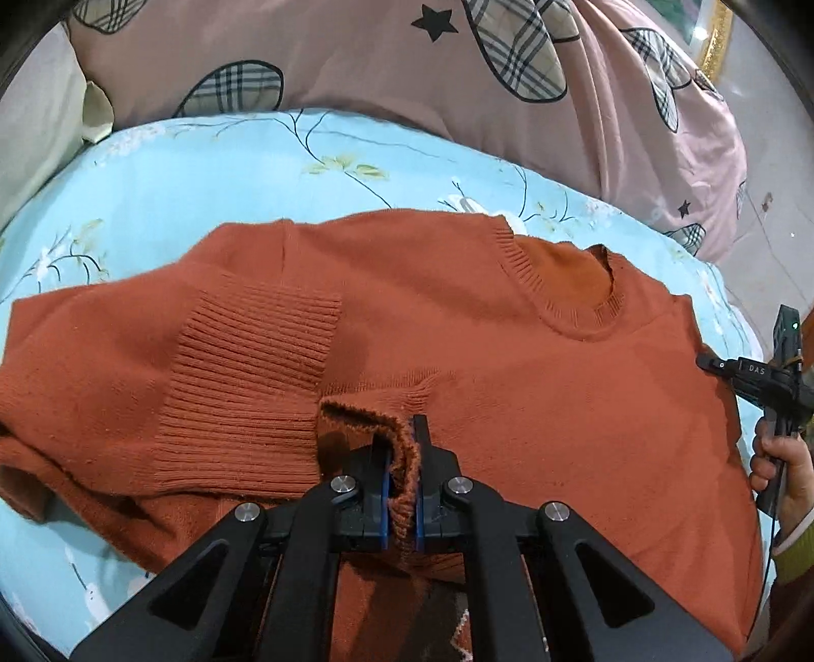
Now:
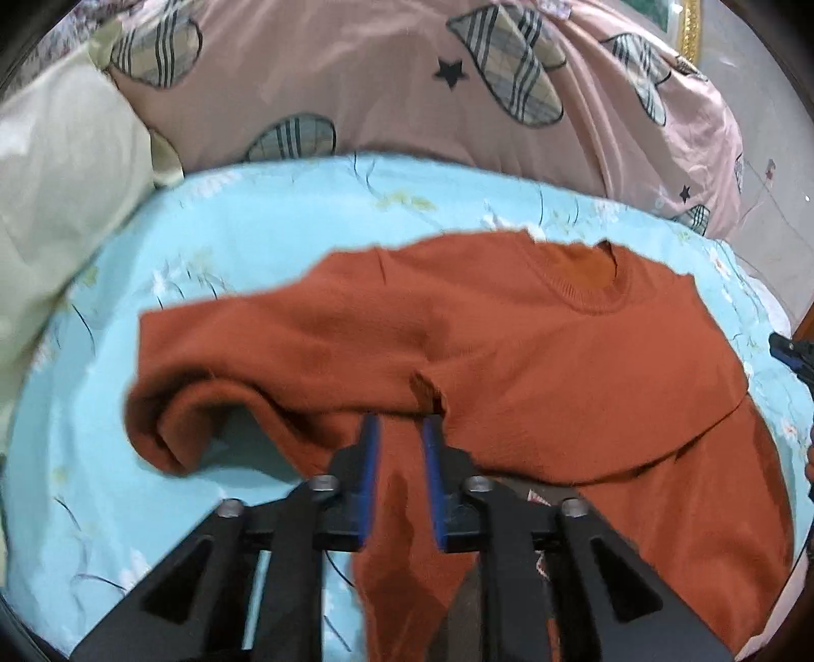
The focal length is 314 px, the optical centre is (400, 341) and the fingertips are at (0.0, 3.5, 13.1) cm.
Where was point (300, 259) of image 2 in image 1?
[189, 237]
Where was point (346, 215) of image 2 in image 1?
[267, 180]
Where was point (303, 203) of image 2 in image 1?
[222, 164]
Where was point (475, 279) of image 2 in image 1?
[425, 278]
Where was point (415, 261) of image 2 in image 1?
[336, 243]
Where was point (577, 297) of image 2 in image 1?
[560, 315]
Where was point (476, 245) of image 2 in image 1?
[432, 231]
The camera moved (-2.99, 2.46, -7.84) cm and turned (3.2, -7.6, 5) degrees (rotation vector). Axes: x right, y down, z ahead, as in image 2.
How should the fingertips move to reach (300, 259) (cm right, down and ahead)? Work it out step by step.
Same point in image 1: (189, 237)
Lens distortion: too large to triangulate
Depth ≈ 25.3 cm
Right of the camera ≈ -8.6 cm
Down from the camera ≈ -7.0 cm
Offset = (right, down, depth) - fingertips = (-8.6, -7.0, 25.3) - (0.0, 3.5, 13.1) = (-8.6, -10.5, 12.2) cm
Between the fingers? no
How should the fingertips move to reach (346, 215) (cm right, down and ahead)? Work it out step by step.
Same point in image 1: (267, 180)
Lens distortion: too large to triangulate
Depth ≈ 29.3 cm
Right of the camera ≈ -5.4 cm
Down from the camera ≈ -12.6 cm
Offset = (right, down, depth) - fingertips = (-5.4, -12.6, 29.3) - (0.0, 3.5, 13.1) = (-5.4, -16.1, 16.2) cm
Between the fingers? no
